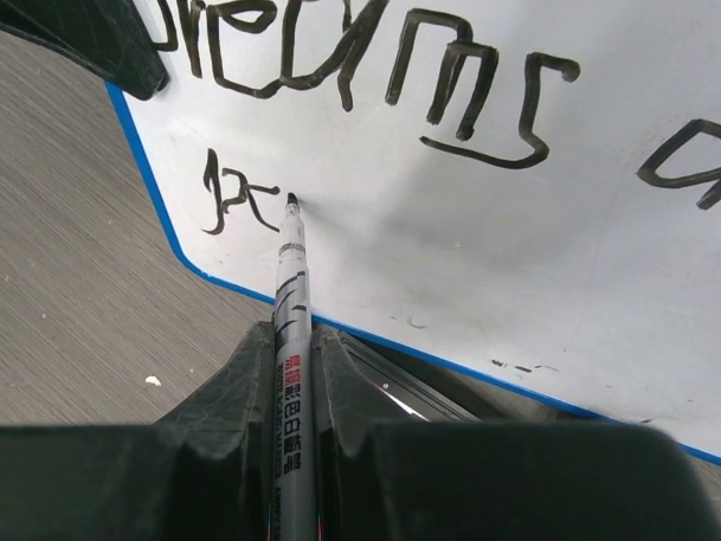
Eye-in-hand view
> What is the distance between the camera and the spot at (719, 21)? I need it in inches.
3.8 in
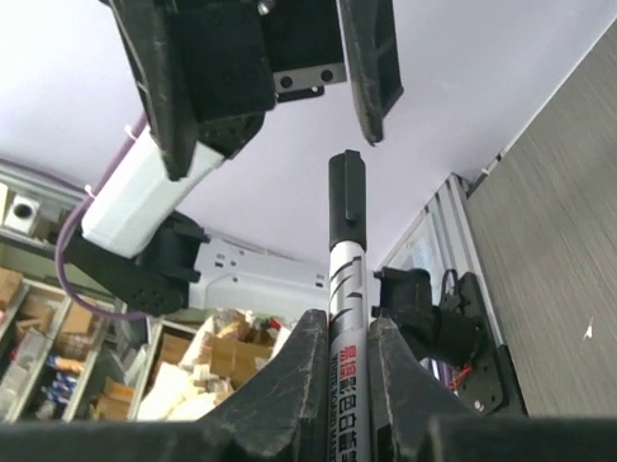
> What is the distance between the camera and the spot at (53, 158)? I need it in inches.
34.3 in
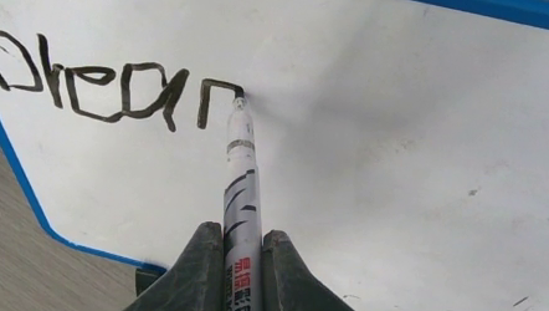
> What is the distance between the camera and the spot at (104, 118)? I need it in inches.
8.1 in
